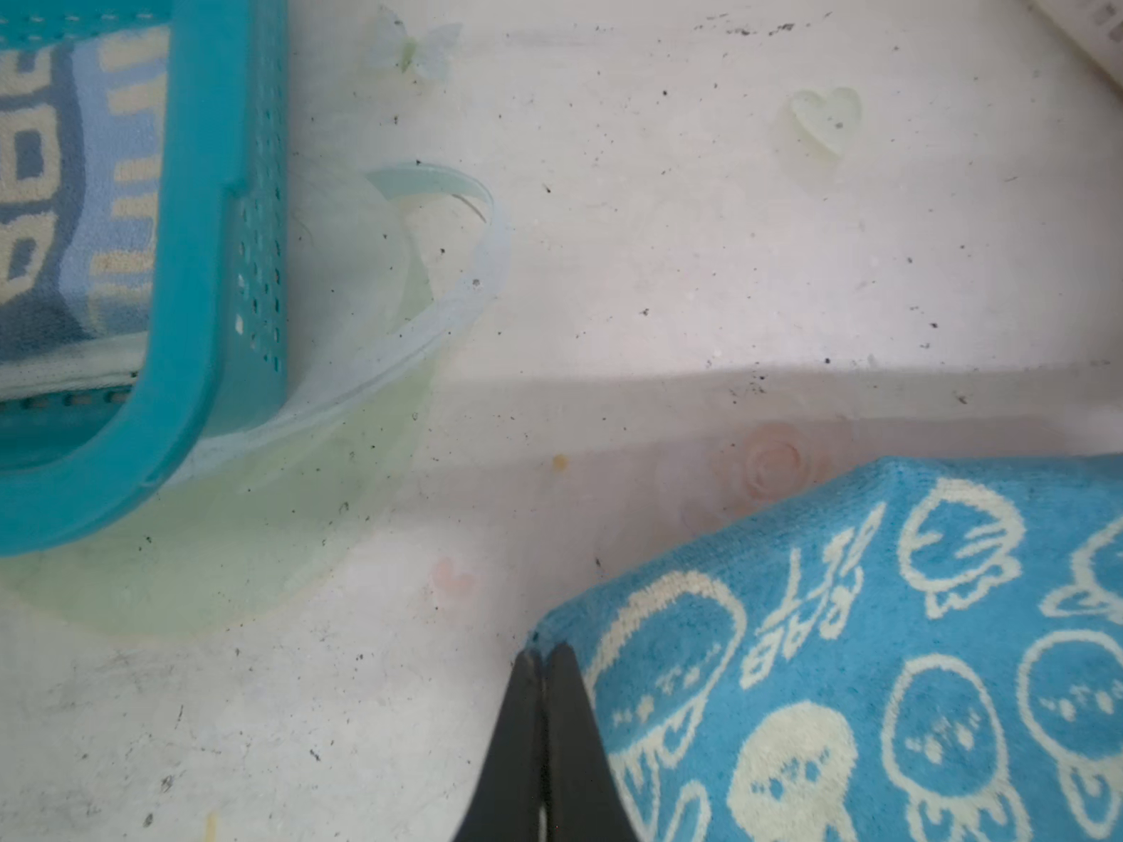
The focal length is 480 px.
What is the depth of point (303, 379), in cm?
19.3
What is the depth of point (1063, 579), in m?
0.17
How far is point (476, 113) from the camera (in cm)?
21.6
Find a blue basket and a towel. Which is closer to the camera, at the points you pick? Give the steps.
Blue basket: pixel (1, 479), depth ≈ 8.2 cm
Towel: pixel (19, 138), depth ≈ 17.6 cm
Depths: 8.2 < 17.6
Closer: blue basket
